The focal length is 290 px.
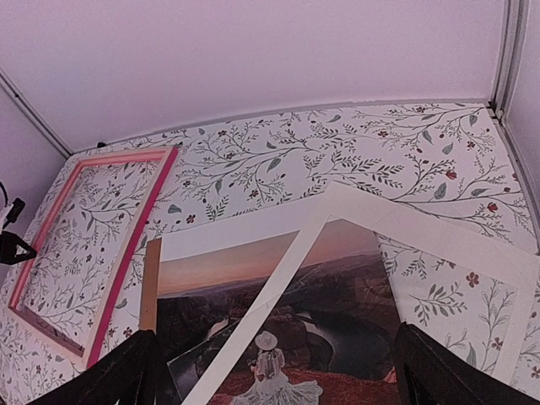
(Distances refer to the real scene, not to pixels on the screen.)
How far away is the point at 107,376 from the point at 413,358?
9.3 centimetres

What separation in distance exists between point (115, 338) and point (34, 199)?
2.148ft

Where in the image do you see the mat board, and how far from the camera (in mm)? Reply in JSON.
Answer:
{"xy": [253, 313], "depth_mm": 316}

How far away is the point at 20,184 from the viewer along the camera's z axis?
0.645 meters

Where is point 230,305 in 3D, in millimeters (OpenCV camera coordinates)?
(-49, 126, 329)

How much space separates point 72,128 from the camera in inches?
27.78

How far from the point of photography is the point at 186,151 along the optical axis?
0.548 m

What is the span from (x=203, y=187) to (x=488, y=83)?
54.3 centimetres

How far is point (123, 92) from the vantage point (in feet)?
1.861

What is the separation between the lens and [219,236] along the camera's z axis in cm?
39.6

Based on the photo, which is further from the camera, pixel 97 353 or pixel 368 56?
pixel 368 56

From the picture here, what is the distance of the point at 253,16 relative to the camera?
394 millimetres

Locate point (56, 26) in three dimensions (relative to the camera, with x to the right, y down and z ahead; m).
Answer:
(-0.462, -0.375, 0.417)

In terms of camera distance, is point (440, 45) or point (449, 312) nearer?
point (449, 312)

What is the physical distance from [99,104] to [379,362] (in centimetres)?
76.7

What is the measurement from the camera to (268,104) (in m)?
0.540

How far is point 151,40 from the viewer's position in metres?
0.451
